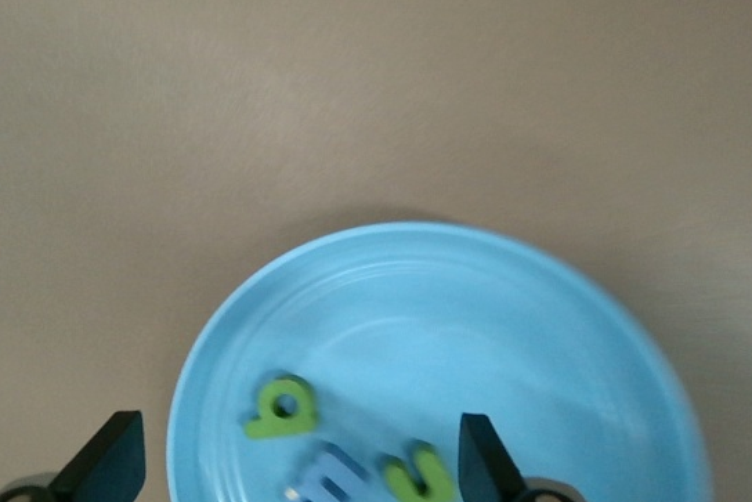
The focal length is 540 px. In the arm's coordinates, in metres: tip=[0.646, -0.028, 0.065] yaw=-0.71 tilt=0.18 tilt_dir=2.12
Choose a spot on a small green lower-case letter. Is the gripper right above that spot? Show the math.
Small green lower-case letter: at (285, 401)
Where the gripper would land: (336, 382)
Error right in the picture ≈ -0.022 m
Error up in the picture ≈ -0.010 m
Picture right, in the arm's axes = (cos(yaw), sin(yaw)) = (cos(-0.71), sin(-0.71)) = (0.758, -0.652)
Picture up, in the arm's axes = (-sin(yaw), cos(yaw)) = (0.652, 0.758)
Move = error right × picture right + error up × picture up = -0.022 × (0.758, -0.652) + (-0.010) × (0.652, 0.758) = (-0.023, 0.007) m
Goal = tip + move = (0.646, -0.028) + (-0.023, 0.007) = (0.623, -0.021) m
Distance to move = √((-0.023)² + 0.007²) = 0.024 m
Lined up (within 0.02 m)? 0.024 ≥ 0.02, so no
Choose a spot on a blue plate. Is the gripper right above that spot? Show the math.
Blue plate: at (415, 325)
Where the gripper would land: (336, 382)
Error right in the picture ≈ 0.034 m
Error up in the picture ≈ 0.025 m
Picture right, in the arm's axes = (cos(yaw), sin(yaw)) = (cos(-0.71), sin(-0.71)) = (0.758, -0.652)
Picture up, in the arm's axes = (-sin(yaw), cos(yaw)) = (0.652, 0.758)
Move = error right × picture right + error up × picture up = 0.034 × (0.758, -0.652) + 0.025 × (0.652, 0.758) = (0.042, -0.003) m
Goal = tip + move = (0.646, -0.028) + (0.042, -0.003) = (0.688, -0.031) m
Distance to move = √(0.042² + (-0.003)²) = 0.042 m
Lined up (within 0.02 m)? 0.042 ≥ 0.02, so no
